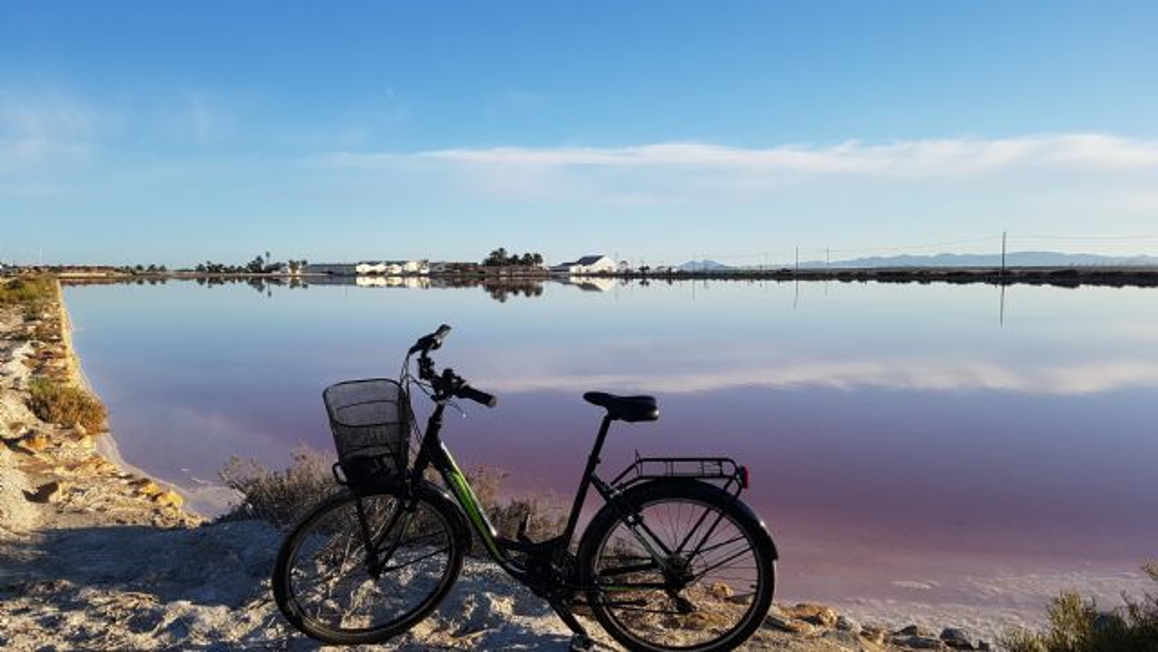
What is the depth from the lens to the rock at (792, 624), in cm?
465.6
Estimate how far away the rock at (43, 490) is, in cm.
662.9
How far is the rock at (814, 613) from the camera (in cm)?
524.0
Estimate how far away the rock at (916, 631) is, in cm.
522.9
